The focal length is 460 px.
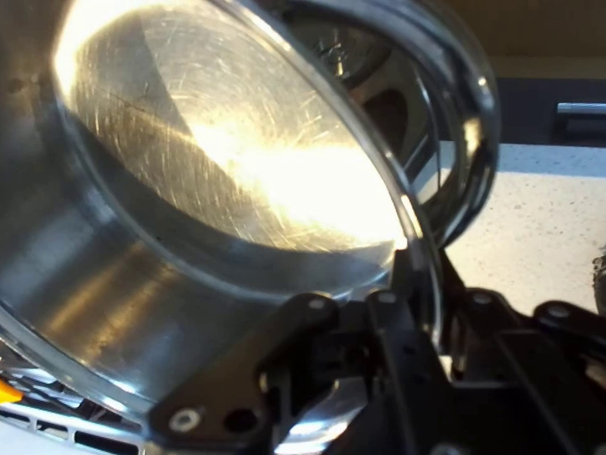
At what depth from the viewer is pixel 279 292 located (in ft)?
0.88

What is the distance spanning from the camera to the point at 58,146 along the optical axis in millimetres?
253

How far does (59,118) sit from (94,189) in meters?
0.04

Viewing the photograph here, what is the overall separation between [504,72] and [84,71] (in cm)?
56.0

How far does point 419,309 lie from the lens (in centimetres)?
12.2

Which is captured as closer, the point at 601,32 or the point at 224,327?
the point at 224,327

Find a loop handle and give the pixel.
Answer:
(472, 127)

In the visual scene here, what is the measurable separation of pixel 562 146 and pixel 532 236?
0.07m

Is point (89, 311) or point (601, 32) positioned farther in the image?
point (601, 32)

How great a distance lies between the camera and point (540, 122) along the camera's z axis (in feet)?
1.18

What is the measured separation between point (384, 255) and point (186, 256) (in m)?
0.12

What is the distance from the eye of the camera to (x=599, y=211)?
1.061 ft

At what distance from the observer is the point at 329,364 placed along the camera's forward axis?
4.71 inches

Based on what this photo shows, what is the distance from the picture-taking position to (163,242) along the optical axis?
0.913 ft

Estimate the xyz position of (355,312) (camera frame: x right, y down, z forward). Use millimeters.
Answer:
(14, 23, 123)

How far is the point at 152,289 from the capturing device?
27.5 cm

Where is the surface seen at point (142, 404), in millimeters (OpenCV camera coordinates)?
(-84, 93, 248)

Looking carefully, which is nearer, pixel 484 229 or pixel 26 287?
pixel 26 287
